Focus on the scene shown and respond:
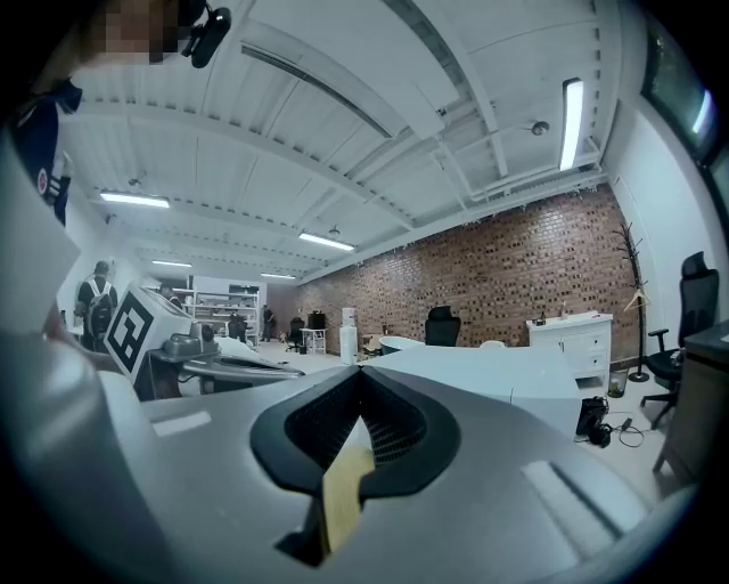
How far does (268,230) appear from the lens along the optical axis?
2923 millimetres

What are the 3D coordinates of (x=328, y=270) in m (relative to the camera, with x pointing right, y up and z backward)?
(-0.976, 0.420, -4.701)

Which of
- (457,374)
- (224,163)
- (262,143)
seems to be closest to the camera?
(457,374)

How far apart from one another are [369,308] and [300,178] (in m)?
2.83

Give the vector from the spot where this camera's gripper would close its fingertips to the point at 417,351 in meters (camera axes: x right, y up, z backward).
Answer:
(0.169, -0.146, -0.384)

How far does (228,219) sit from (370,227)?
2.69m

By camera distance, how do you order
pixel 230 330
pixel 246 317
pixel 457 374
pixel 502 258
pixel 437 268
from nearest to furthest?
pixel 457 374
pixel 502 258
pixel 437 268
pixel 230 330
pixel 246 317

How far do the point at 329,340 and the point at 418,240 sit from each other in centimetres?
361.7

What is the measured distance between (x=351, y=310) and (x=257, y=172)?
10.323 ft

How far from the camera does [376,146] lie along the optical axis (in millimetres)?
1639

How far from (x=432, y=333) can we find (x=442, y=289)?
39.78 inches

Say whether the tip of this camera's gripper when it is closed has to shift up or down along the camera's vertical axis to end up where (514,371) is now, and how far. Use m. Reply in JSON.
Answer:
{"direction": "down", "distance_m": 0.093}

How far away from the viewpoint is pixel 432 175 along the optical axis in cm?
205.8

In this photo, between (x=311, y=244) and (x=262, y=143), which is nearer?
(x=262, y=143)

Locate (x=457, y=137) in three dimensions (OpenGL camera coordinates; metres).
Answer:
(1.039, 1.652, -1.421)

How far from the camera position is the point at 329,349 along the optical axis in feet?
15.71

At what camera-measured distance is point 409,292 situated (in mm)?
3146

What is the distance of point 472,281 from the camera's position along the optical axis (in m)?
2.37

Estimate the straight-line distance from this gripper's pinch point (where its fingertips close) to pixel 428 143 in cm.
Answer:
230.5

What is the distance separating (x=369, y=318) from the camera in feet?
12.47

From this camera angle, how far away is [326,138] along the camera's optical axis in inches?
58.60

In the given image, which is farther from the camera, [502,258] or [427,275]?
[427,275]

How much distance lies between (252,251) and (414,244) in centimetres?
382.4

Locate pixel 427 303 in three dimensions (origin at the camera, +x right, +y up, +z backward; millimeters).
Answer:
(1102, -309, -2865)

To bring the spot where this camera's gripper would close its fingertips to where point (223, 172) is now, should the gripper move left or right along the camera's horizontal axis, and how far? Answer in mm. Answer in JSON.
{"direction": "left", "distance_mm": 1809}

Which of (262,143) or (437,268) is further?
(437,268)

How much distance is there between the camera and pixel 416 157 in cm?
175.0
